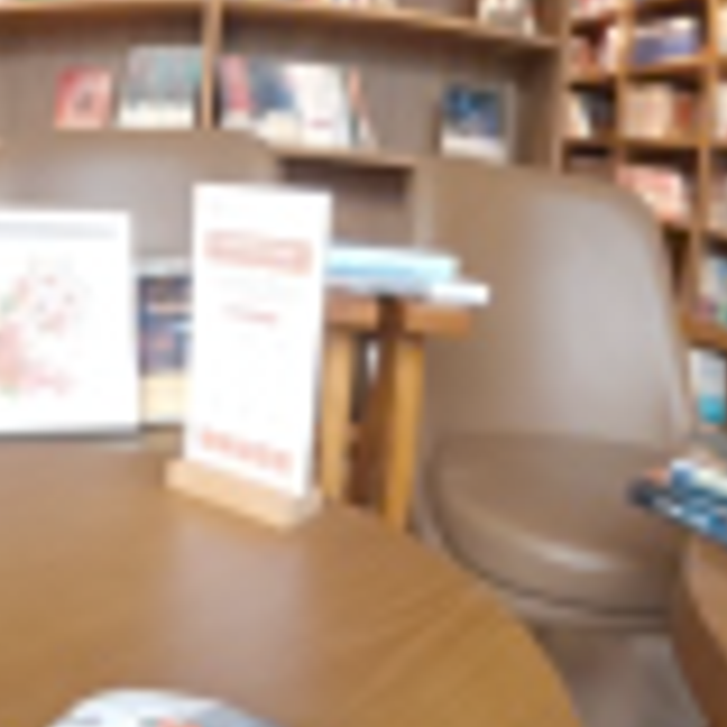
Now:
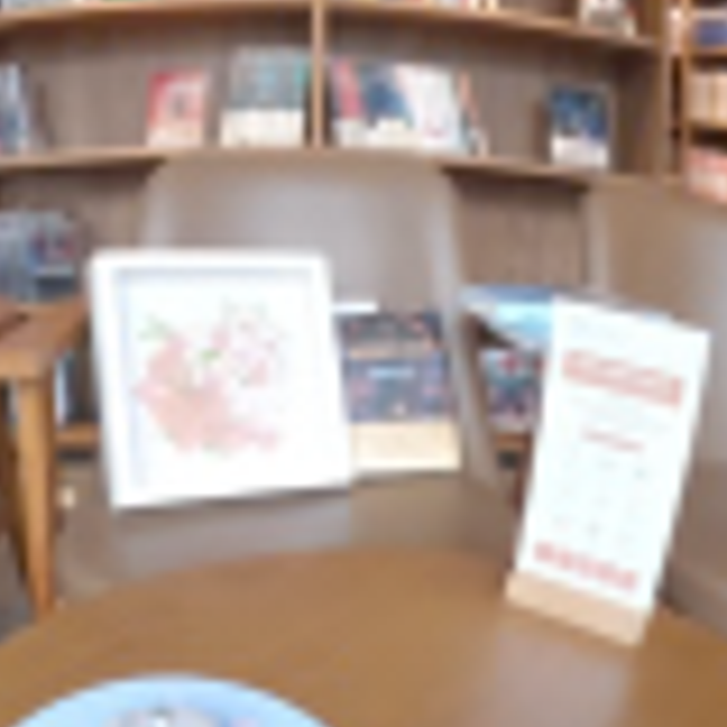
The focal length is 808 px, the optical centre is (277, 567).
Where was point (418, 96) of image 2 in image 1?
[307, 92]
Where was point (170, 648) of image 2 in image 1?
out of view
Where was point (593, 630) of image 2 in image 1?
[242, 510]
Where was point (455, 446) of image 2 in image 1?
hidden
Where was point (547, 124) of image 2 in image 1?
[441, 122]
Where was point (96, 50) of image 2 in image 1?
[11, 48]
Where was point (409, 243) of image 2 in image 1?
hidden
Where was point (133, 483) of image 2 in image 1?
out of view
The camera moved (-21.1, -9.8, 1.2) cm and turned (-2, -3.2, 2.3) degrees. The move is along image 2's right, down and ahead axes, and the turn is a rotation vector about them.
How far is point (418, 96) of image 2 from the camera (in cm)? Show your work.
In image 1: (307, 92)
Lens distortion: too large to triangulate
Depth by eye ≈ 164.0 cm
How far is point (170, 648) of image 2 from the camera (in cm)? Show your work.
In image 1: out of view, so can't triangulate
Depth by eye ≈ 51.0 cm
